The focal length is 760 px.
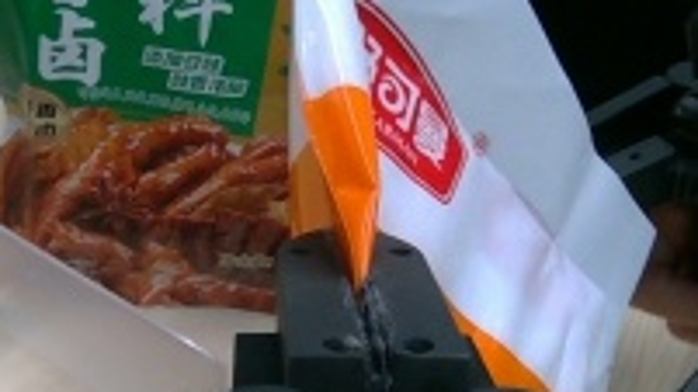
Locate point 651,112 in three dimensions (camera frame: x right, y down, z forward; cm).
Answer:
(9.7, -2.6, 25.6)

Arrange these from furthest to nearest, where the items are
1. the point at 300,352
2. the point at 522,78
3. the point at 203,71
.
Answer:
the point at 203,71 → the point at 522,78 → the point at 300,352

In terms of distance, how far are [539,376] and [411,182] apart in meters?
0.073

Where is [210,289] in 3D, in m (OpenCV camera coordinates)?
(-0.062, 0.042, 0.328)

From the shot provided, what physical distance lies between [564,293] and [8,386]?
0.213 meters

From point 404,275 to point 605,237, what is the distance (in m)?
0.130

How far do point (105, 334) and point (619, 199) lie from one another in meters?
0.175

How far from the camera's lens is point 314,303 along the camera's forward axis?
9.0cm

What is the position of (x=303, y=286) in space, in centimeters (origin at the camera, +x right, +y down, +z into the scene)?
(-0.6, 1.2, 9.5)

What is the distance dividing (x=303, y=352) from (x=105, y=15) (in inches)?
7.92

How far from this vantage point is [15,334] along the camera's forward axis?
29.9 cm

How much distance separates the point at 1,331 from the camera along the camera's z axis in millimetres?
302

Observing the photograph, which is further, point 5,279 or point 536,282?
point 5,279

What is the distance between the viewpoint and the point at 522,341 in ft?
0.587

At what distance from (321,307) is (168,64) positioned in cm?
19.0

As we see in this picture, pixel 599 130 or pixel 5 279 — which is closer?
pixel 599 130

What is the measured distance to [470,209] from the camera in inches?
6.50

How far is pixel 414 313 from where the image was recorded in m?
0.089

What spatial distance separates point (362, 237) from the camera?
99mm

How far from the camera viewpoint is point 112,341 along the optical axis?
0.857 ft

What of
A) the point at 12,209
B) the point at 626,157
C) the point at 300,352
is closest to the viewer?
the point at 300,352

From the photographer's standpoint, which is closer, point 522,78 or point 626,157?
point 522,78

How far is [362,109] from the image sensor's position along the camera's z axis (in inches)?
3.98
